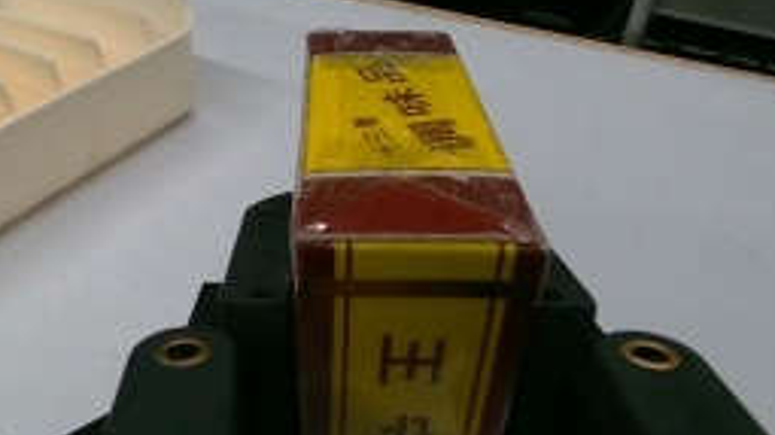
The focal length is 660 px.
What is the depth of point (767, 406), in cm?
21.5
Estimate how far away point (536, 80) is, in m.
0.390
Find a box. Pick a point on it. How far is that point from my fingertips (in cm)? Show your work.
Where the fingertips would meet: pixel (373, 263), depth ≈ 11.2 cm
Box: pixel (414, 317), depth ≈ 7.2 cm
Ahead = object depth − fingertip depth = 7.2 − 11.2 = -4.0 cm
Right of the fingertips ≈ 0.1 cm
Down from the fingertips ≈ 0.4 cm
Total distance = √(ahead² + right² + down²) = √((-4.0)² + 0.1² + 0.4²) = 4.0 cm
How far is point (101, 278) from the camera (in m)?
0.267
